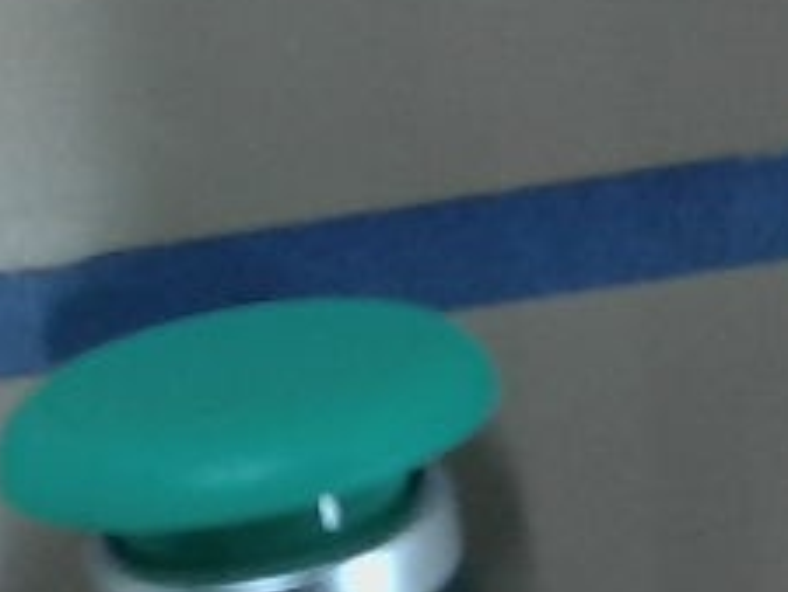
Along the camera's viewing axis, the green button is eleven centimetres out.
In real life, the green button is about four centimetres long.
